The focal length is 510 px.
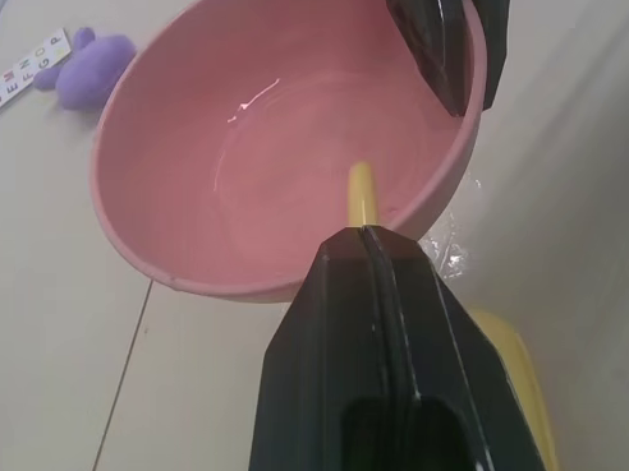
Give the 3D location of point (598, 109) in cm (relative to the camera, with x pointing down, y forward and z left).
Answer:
(-8.3, 32.1, -18.7)

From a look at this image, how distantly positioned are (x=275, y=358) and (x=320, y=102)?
0.493 feet

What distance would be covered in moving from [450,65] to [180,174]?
110mm

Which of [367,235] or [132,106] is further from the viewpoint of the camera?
[132,106]

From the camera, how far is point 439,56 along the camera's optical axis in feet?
0.428

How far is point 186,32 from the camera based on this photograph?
190 millimetres

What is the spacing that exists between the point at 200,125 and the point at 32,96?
0.488 meters

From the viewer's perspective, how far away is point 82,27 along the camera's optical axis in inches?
21.64

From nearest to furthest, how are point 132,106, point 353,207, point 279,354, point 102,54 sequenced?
point 279,354, point 353,207, point 132,106, point 102,54

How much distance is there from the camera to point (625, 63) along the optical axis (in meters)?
0.326

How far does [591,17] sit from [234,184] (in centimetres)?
30.7

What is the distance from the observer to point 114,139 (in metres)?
0.175

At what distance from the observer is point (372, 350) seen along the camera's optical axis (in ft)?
0.204

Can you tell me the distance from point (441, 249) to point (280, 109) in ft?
0.542

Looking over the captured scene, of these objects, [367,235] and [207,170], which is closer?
[367,235]

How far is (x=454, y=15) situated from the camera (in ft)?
0.409

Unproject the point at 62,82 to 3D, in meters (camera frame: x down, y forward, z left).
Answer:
(-0.143, 0.468, 0.235)

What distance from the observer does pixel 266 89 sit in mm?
207

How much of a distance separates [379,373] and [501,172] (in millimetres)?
298

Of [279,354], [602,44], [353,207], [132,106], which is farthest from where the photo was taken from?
[602,44]

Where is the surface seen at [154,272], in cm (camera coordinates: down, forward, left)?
(0.9, 12.9, 4.1)

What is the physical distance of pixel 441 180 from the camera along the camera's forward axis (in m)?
0.115

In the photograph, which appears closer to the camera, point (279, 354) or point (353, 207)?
point (279, 354)
